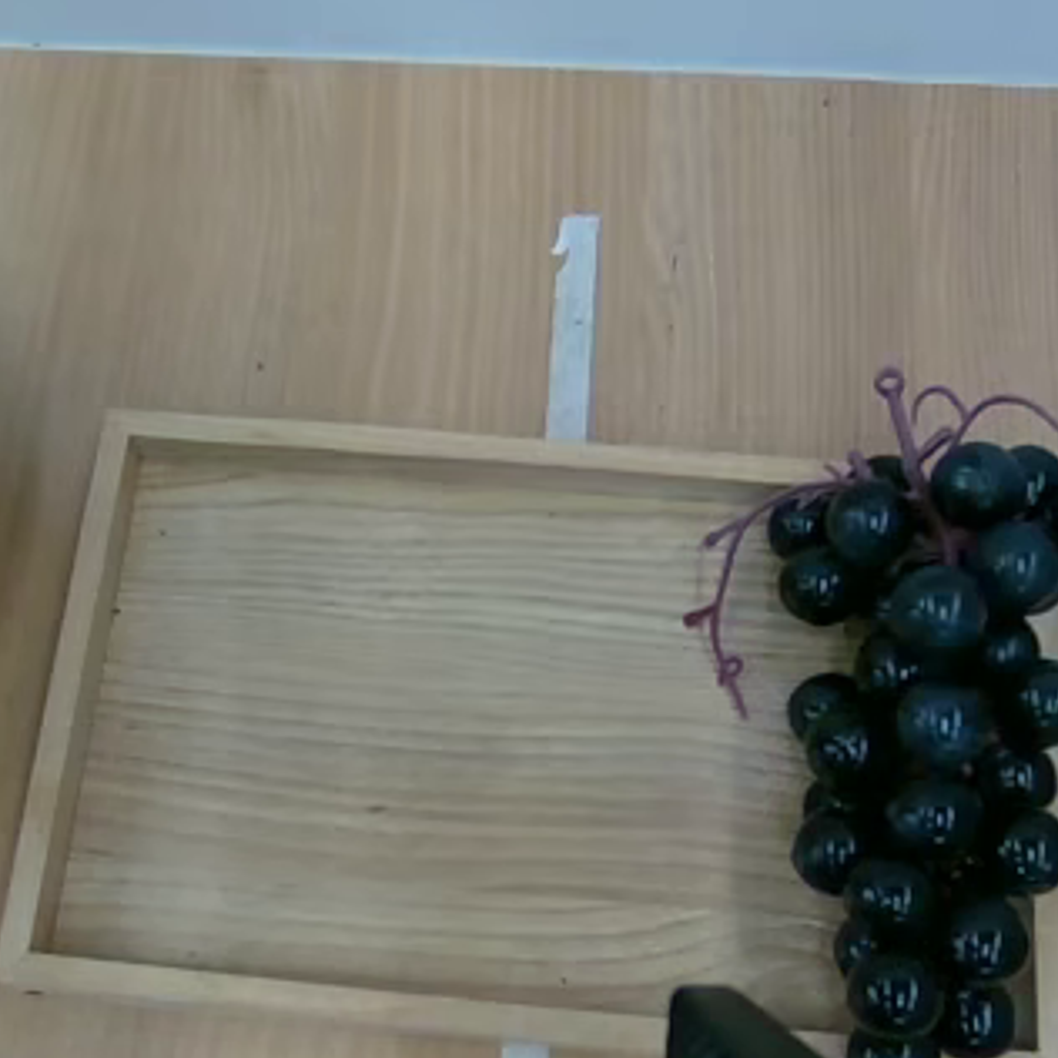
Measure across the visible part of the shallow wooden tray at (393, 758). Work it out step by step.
Real size ≈ 15.8 cm
Edges: (419, 1028), (464, 437)
Size in the image = sqrt((464 - 419)^2 + (1028 - 437)^2) = 593 px
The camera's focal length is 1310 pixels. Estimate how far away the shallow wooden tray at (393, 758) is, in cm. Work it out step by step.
Distance from the camera = focal length * real size / size in the image = 1310 * 15.8 / 593 = 34.9 cm
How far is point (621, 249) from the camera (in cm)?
40.3
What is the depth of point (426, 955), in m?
0.333
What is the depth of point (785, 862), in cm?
33.6
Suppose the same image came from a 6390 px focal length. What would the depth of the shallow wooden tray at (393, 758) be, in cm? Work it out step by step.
Distance from the camera = focal length * real size / size in the image = 6390 * 15.8 / 593 = 170.3 cm
